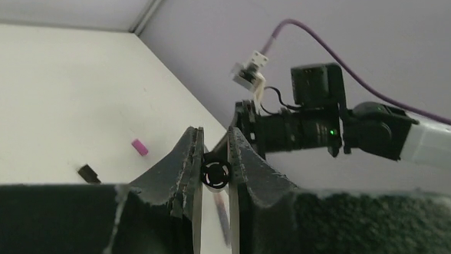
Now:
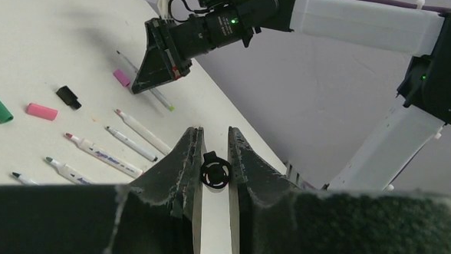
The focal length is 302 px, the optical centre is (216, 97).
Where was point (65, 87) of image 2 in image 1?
[86, 165]
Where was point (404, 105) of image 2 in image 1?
moved
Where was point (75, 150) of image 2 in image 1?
hidden
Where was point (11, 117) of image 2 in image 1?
hidden
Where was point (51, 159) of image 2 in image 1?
hidden
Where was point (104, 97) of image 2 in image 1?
[123, 170]
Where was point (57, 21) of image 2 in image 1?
[79, 99]
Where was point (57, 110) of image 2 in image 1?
hidden
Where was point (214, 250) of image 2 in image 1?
out of view
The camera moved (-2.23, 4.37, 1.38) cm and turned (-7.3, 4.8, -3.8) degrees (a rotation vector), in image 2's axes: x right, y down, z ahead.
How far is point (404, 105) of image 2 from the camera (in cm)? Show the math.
Same point in image 1: it moved, so can't triangulate
Estimated depth: about 39.2 cm
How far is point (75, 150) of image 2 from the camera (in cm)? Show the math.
Same point in image 1: hidden, so can't triangulate
Estimated depth: about 35.5 cm
